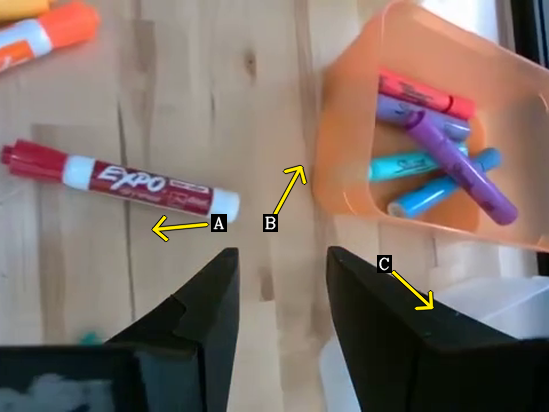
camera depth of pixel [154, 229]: 21.0 cm
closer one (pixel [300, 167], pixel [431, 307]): pixel [431, 307]
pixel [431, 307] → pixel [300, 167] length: 18.7 cm
